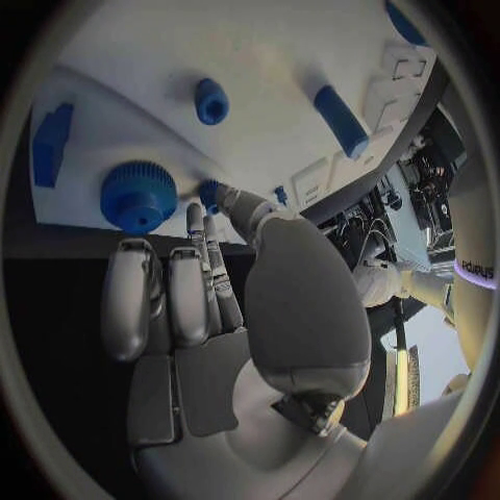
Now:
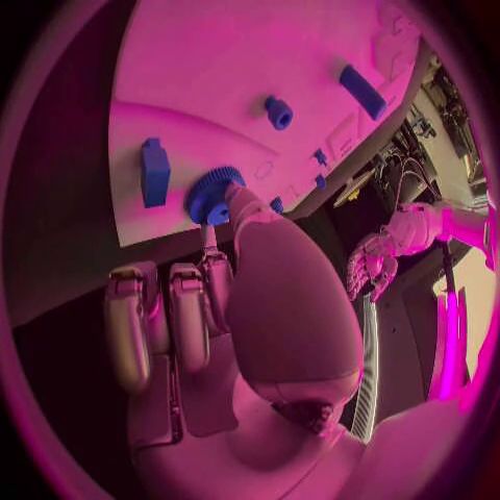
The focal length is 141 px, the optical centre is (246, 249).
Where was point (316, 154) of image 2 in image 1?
[276, 190]
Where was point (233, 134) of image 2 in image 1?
[162, 125]
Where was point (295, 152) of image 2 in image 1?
[249, 179]
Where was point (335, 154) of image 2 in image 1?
[299, 198]
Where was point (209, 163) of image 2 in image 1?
[130, 154]
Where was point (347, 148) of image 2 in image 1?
[313, 196]
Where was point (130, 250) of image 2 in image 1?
[48, 229]
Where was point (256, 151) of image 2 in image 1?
[195, 159]
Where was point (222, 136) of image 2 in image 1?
[146, 123]
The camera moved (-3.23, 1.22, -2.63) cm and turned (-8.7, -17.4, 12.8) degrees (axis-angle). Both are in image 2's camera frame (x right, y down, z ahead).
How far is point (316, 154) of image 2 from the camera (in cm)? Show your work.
Same point in image 1: (276, 190)
Lens distortion: too large to triangulate
Depth ≈ 17.7 cm
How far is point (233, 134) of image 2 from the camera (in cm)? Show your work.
Same point in image 1: (162, 125)
Lens distortion: too large to triangulate
Depth ≈ 9.1 cm
